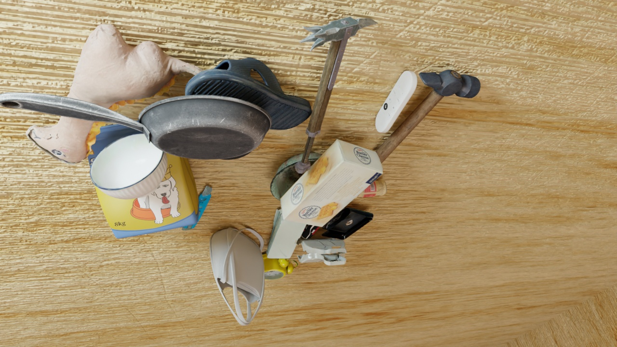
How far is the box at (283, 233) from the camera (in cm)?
110.9
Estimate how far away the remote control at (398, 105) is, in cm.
80.1
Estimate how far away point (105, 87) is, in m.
0.631
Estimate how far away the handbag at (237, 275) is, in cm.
106.1
